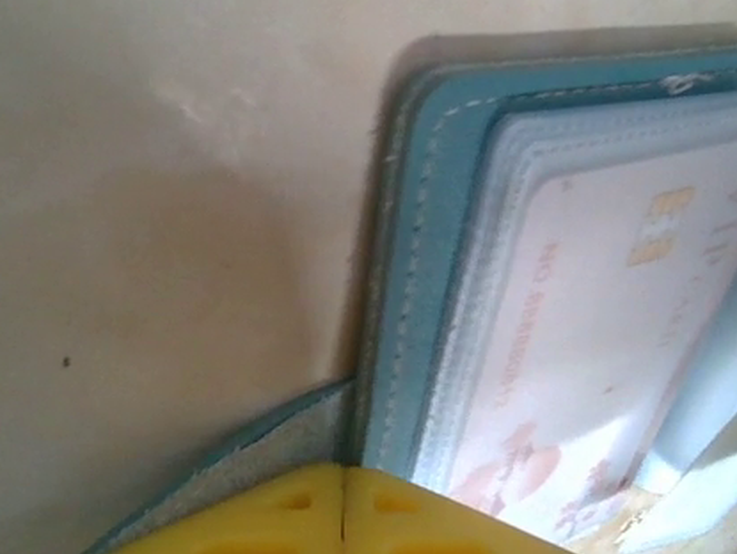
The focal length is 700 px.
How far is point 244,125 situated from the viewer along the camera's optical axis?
0.06 m

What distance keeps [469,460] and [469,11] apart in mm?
64

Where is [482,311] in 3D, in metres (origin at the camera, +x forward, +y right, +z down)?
(0.086, 0.014, 0.004)

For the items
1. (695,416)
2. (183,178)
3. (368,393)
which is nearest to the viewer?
(183,178)

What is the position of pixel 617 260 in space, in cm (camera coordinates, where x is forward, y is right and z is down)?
(9.7, 3.4, -0.2)

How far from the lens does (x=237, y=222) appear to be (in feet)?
0.22

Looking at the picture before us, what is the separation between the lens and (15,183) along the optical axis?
0.176 feet

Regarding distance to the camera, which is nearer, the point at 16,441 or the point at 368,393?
the point at 16,441

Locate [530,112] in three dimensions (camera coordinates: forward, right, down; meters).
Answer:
(0.076, 0.018, -0.018)

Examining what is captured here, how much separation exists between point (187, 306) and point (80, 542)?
3.3 centimetres

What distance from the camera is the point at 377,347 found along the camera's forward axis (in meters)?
0.08

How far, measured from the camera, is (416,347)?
8.7 centimetres

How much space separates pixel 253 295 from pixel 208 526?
0.03m

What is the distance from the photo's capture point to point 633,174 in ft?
0.29

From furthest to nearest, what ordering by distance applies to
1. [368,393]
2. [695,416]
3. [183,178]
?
[695,416] → [368,393] → [183,178]

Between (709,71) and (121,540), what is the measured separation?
9.2cm

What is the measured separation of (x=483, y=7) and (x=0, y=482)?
68mm

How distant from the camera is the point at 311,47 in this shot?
0.06 meters

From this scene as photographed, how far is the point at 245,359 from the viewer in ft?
0.26

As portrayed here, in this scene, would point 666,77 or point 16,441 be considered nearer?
point 16,441

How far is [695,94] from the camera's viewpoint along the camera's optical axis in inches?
3.70

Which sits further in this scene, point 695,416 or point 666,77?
point 695,416

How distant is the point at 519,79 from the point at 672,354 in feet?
0.24
